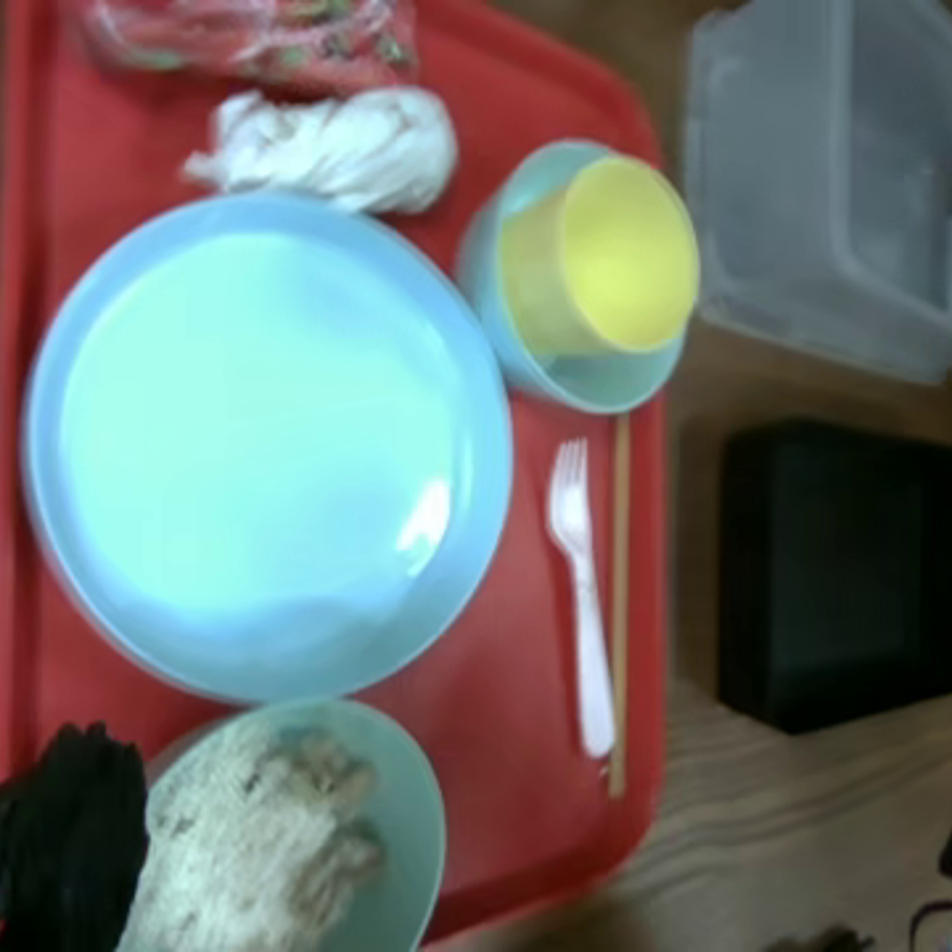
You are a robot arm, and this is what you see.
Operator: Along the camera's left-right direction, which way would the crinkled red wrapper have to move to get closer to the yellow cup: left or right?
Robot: Right
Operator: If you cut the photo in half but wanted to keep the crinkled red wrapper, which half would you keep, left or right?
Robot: Left
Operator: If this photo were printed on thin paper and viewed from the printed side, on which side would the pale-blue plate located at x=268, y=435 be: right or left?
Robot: Left
